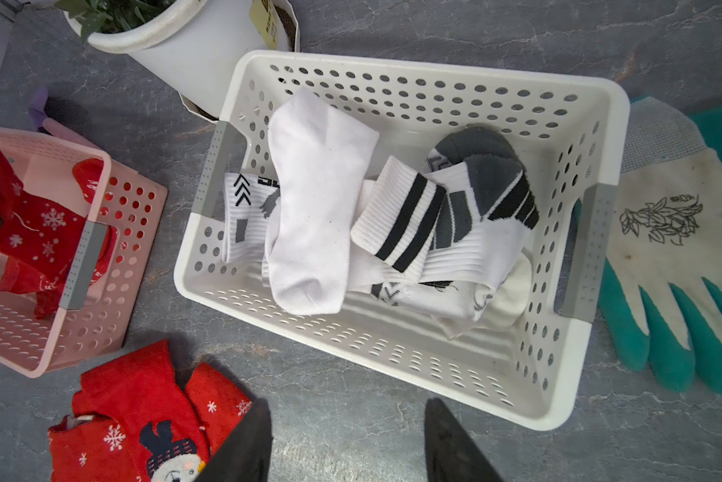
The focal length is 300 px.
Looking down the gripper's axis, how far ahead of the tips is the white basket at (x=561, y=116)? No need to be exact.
Approx. 18 cm
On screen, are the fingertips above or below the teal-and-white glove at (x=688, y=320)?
Below
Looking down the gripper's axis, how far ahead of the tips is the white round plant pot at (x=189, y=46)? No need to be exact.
Approx. 22 cm
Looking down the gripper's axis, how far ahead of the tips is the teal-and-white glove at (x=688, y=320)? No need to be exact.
Approx. 11 cm
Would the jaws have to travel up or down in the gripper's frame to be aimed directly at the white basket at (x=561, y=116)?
Up
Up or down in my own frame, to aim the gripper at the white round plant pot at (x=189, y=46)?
Up
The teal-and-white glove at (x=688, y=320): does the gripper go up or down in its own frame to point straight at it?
Down
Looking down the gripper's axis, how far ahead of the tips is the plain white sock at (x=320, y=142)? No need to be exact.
Approx. 19 cm
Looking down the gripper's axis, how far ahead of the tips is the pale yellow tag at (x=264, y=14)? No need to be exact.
Approx. 28 cm
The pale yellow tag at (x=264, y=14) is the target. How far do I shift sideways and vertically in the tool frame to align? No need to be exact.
Left by 8 cm, up by 15 cm
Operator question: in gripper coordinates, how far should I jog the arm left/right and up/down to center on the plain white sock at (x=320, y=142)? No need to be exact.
Left by 2 cm, up by 5 cm
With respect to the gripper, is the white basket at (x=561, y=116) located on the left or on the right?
Right
